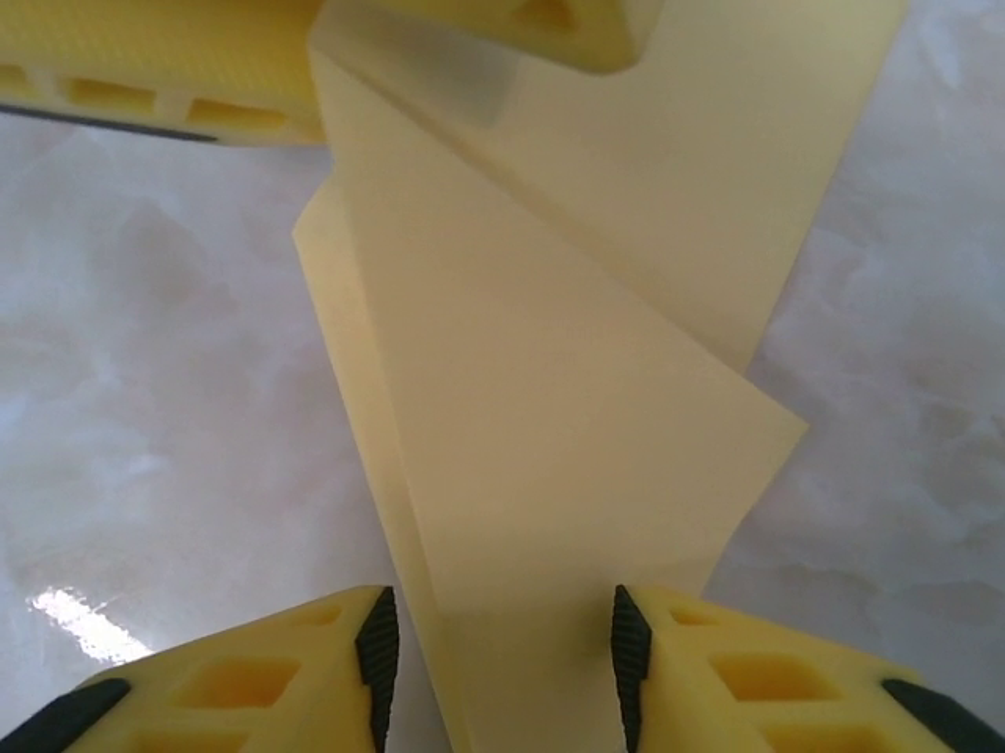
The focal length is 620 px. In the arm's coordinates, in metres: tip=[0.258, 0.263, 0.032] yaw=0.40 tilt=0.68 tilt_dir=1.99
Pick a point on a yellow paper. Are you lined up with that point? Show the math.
Yellow paper: pixel (682, 168)
Going straight down, the gripper lands at: (507, 601)
Error right in the picture ≈ 0.038 m
Error up in the picture ≈ 0.088 m
Picture right, in the arm's axes = (cos(yaw), sin(yaw)) = (cos(0.40), sin(0.40)) = (0.921, 0.389)
Picture up, in the arm's axes = (-sin(yaw), cos(yaw)) = (-0.389, 0.921)
Move = error right × picture right + error up × picture up = 0.038 × (0.921, 0.389) + 0.088 × (-0.389, 0.921) = (0.001, 0.096) m
Target = tip + move = (0.258, 0.263) + (0.001, 0.096) = (0.259, 0.359) m
Length of the move = √(0.001² + 0.096²) = 0.096 m
Lined up (within 0.02 m)? 0.096 ≥ 0.02, so no
